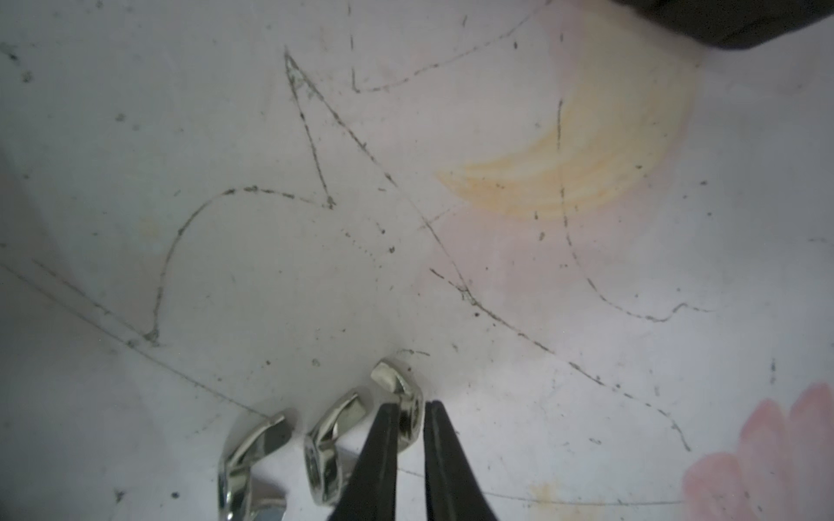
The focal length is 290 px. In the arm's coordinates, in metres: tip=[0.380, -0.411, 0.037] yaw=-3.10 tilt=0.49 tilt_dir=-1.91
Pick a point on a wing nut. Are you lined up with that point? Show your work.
Wing nut: pixel (397, 383)
Spot straight below the gripper: (405, 399)
Gap right in the image: about -0.003 m
Gap up in the image: about 0.006 m
Image right, in the arm's axes = (cos(yaw), sin(yaw)) = (cos(-3.10), sin(-3.10)) = (-0.999, -0.042)
Image up, in the arm's axes = (-sin(yaw), cos(yaw)) = (0.042, -0.999)
Move = gap right * image right + gap up * image up = -0.003 * (-0.999, -0.042) + 0.006 * (0.042, -0.999) = (0.003, -0.006) m
Target = tip + move = (0.380, -0.411) + (0.003, -0.006) = (0.383, -0.417) m
Distance to move = sqrt(0.003^2 + (-0.006)^2) = 0.007 m
Lined up (within 0.02 m)? 0.007 < 0.02, so yes
